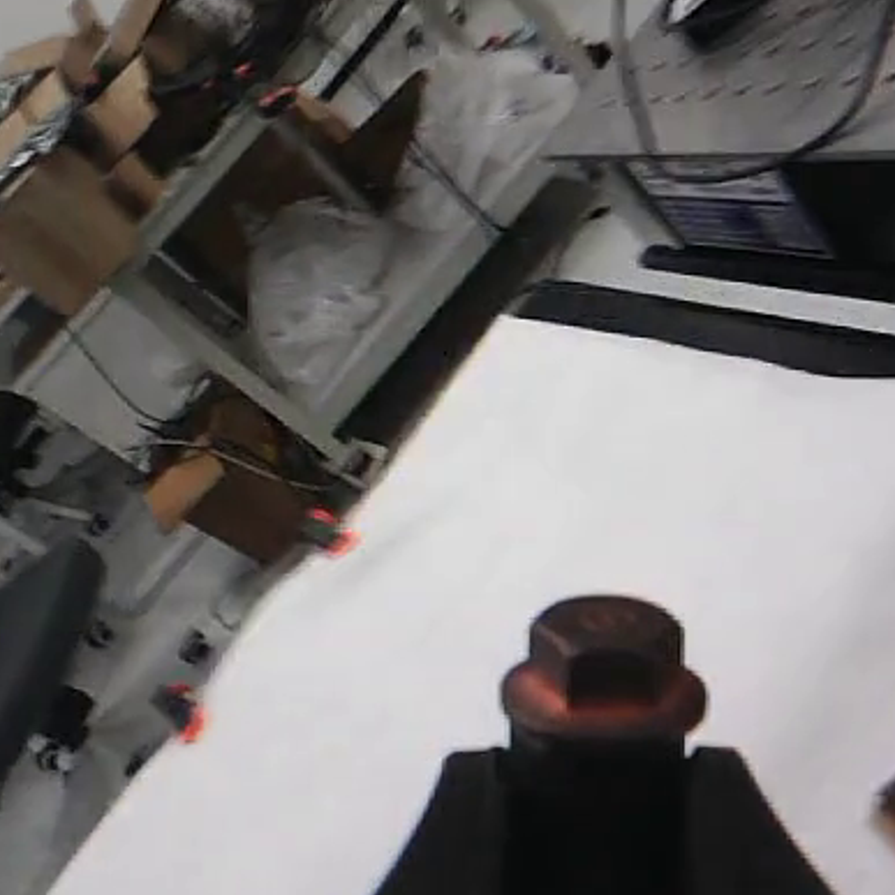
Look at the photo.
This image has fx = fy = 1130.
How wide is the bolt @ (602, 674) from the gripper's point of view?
about 1.6 centimeters
